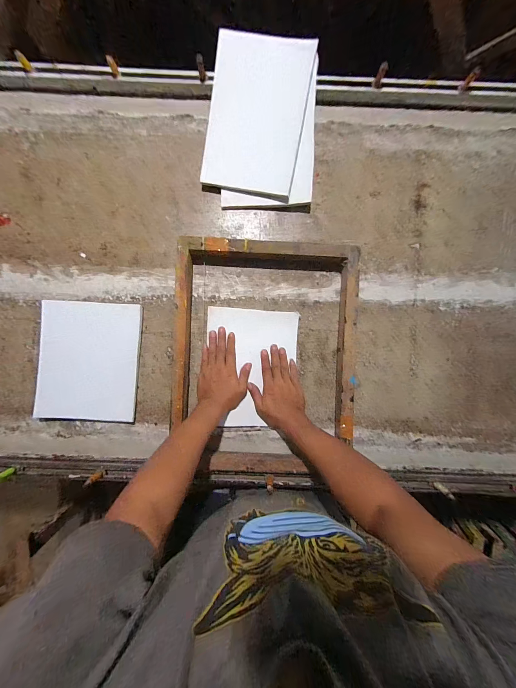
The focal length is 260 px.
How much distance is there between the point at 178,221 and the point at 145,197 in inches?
3.54

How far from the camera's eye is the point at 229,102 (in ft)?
1.78

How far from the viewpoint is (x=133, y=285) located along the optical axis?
2.019ft

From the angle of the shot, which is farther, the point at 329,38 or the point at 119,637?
the point at 329,38

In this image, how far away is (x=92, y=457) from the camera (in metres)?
0.60

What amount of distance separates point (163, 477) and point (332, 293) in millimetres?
507

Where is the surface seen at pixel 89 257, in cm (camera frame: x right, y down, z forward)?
(-39.0, -20.2, 61.0)

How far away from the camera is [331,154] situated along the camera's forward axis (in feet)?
1.99

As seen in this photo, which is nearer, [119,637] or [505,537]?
[119,637]

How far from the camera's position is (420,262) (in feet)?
2.01

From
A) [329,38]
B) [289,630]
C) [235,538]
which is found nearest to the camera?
[289,630]

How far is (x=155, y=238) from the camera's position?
61.3cm

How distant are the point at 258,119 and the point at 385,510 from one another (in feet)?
2.47

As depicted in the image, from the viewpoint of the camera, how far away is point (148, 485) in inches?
15.13

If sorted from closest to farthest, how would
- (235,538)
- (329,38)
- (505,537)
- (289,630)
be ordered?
(289,630) → (235,538) → (329,38) → (505,537)

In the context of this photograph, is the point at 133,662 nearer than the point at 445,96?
Yes

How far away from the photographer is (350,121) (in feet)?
1.98

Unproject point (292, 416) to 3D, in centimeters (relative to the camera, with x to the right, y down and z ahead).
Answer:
(7.4, 15.6, 56.4)

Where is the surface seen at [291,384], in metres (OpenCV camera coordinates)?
(0.075, 0.091, 0.591)

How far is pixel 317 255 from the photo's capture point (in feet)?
1.93

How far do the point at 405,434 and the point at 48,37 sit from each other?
5.126 feet

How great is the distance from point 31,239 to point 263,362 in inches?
23.85

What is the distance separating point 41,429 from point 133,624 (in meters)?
0.55
